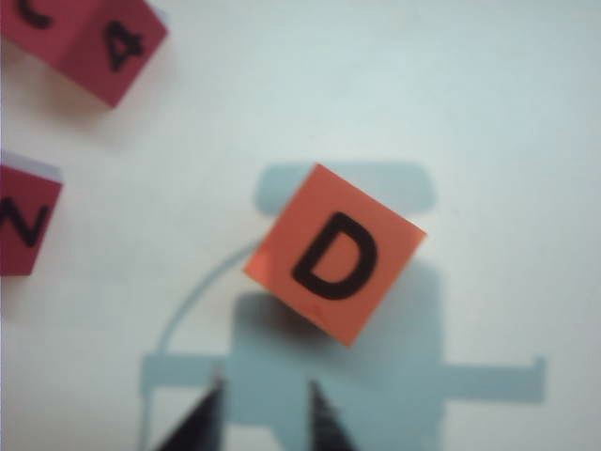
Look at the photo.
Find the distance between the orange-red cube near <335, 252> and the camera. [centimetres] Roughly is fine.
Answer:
16
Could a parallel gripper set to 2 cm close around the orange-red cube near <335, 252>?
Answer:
No
